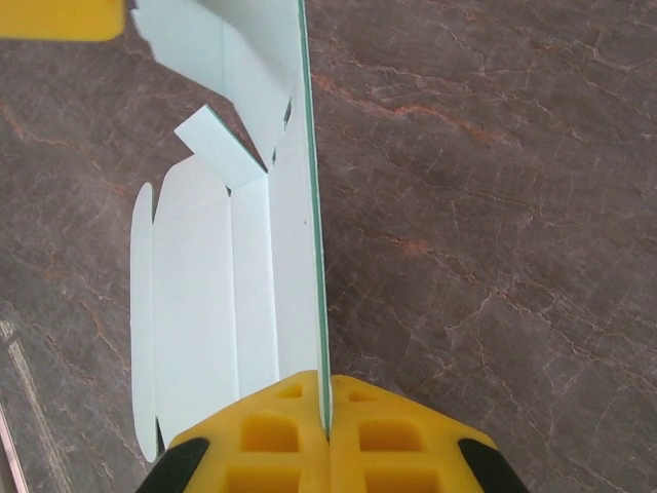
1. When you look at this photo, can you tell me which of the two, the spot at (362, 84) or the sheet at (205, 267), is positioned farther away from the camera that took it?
Measured from the camera, the farther of the spot at (362, 84) and the sheet at (205, 267) is the spot at (362, 84).
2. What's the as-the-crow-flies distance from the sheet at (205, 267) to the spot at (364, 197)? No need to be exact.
The real-world distance between the sheet at (205, 267) and the spot at (364, 197) is approximately 13 centimetres.
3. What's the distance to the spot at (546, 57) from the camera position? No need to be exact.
By my estimate, the spot at (546, 57) is 31 centimetres from the camera.
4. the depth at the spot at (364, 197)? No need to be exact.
In camera coordinates, the spot at (364, 197) has a depth of 31 centimetres.
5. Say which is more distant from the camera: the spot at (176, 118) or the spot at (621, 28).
Comparing the spot at (176, 118) with the spot at (621, 28), the object at greater depth is the spot at (176, 118).
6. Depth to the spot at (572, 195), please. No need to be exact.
The spot at (572, 195) sits 28 centimetres from the camera.
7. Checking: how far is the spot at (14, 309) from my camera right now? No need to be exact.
The spot at (14, 309) has a depth from the camera of 36 centimetres.
